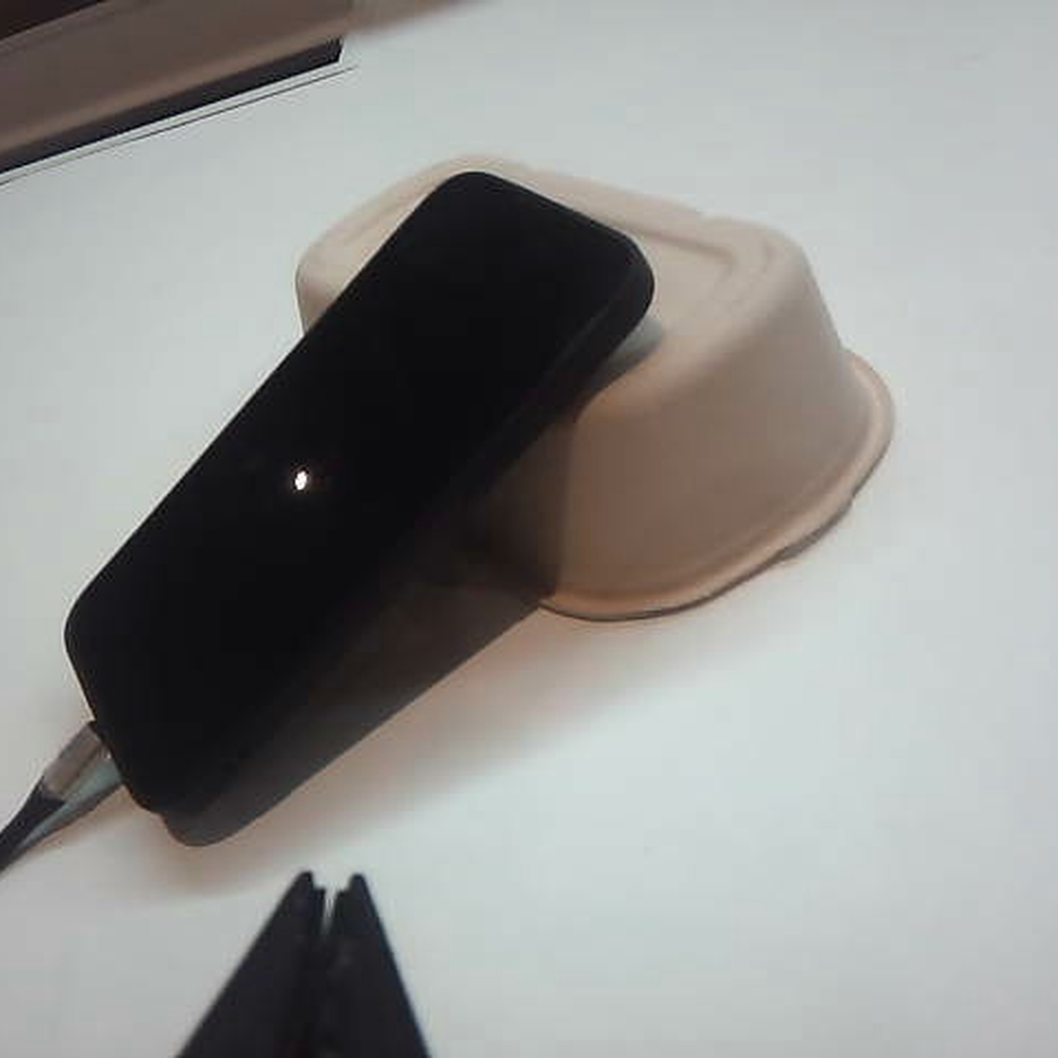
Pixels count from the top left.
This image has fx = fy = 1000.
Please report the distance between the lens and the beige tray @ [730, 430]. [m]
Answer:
~0.226 m
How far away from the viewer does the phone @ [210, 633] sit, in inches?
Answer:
~9.2 in
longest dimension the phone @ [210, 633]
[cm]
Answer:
~16.5 cm
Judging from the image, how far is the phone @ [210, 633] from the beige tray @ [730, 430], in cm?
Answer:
~12.8 cm
